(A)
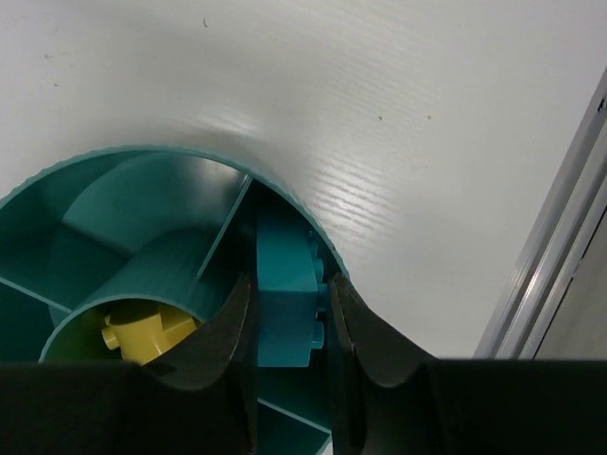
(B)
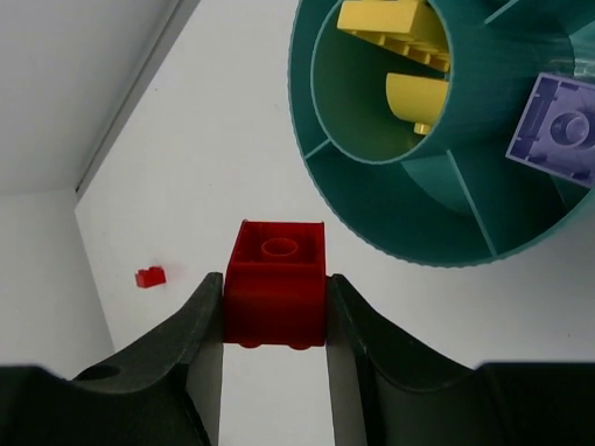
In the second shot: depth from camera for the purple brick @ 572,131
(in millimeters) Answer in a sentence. Relative to the camera, the purple brick @ 572,131 sits at a depth of 161 mm.
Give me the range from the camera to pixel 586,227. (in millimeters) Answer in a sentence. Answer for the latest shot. The distance between the lens and pixel 586,227 is 226 mm.
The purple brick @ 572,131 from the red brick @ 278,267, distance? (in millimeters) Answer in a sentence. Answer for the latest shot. The direct distance between the purple brick @ 572,131 and the red brick @ 278,267 works out to 114 mm.
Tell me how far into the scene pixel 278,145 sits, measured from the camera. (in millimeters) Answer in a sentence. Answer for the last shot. Pixel 278,145 appears at a camera distance of 392 mm.
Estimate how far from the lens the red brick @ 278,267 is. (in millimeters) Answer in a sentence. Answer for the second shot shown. From where the picture was taken, the red brick @ 278,267 is about 142 mm away.
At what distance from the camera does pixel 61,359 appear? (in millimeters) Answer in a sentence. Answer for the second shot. Looking through the camera, pixel 61,359 is about 923 mm away.
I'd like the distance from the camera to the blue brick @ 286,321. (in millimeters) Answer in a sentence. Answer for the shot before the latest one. Looking through the camera, the blue brick @ 286,321 is about 137 mm away.
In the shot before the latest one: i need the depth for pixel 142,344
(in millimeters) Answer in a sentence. From the lens, pixel 142,344 is about 161 mm away.
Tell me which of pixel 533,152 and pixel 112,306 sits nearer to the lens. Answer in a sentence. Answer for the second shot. Of the two, pixel 533,152 and pixel 112,306, the one nearest the camera is pixel 533,152.
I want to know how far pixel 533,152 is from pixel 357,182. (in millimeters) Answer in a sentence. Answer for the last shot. From pixel 533,152 to pixel 357,182 it is 87 mm.
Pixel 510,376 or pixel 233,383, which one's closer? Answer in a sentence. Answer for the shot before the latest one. Of pixel 233,383 and pixel 510,376, nearest the camera position is pixel 510,376.
